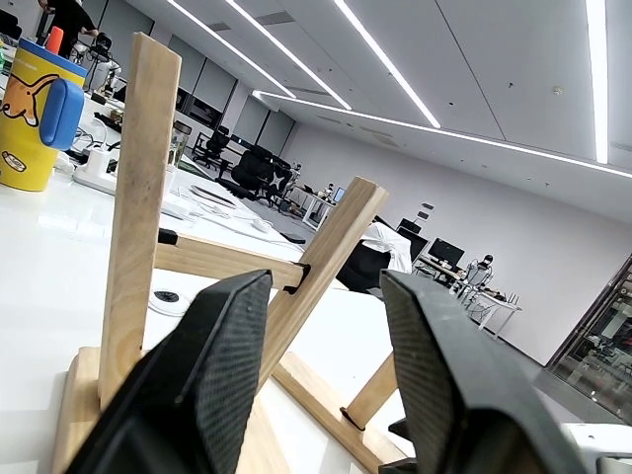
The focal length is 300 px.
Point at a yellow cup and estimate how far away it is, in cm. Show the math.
Pixel: (29, 124)
Edges: (20, 190), (61, 33)
Span in the image = √((61 - 20)² + (190 - 33)²) = 162 px
Actual span ≈ 23.9 cm
Distance from the camera = focal length · actual span / span in the image = 300 · 23.9 / 162 = 44.3 cm
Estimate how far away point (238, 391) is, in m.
0.072
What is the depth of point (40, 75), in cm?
41.6
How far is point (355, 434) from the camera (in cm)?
29.3
